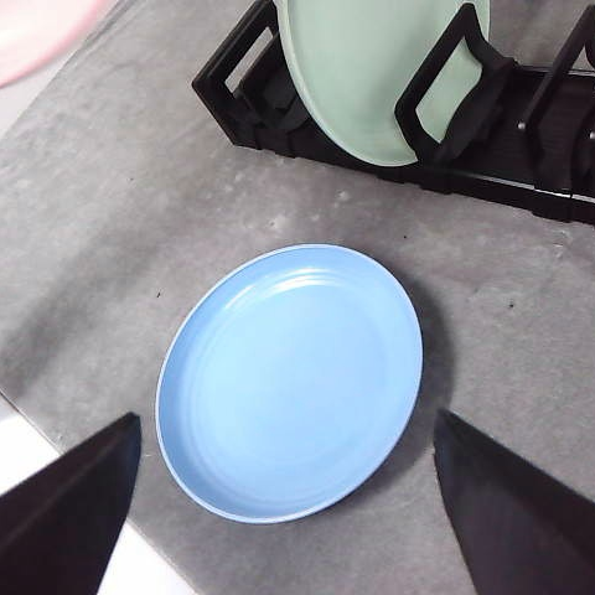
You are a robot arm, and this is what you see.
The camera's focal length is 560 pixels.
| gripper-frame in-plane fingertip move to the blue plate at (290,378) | right 0.4 cm and down 12.4 cm |
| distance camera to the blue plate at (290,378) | 39.2 cm |
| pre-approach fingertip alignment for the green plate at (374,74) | right 6.5 cm and up 7.4 cm |
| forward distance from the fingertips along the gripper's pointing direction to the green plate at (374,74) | 33.0 cm |
